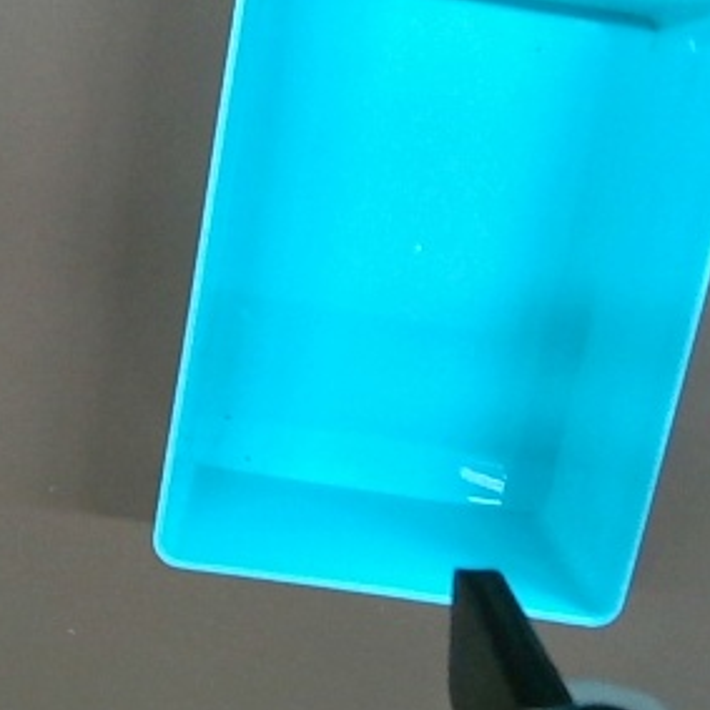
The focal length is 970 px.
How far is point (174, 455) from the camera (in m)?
0.47
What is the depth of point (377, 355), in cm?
57.0
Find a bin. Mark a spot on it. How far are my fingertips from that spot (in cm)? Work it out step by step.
Where the fingertips would meet: at (175, 590), depth ≈ 16.4 cm
Bin: at (698, 209), depth ≈ 45.8 cm
Forward = object depth - fingertip depth = 45.8 - 16.4 = 29.4 cm
Right of the fingertips ≈ 22.8 cm
Down from the fingertips ≈ -7.3 cm
Total distance = √(forward² + right² + down²) = √(29.4² + 22.8² + (-7.3)²) = 37.9 cm
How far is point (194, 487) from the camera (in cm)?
55.4
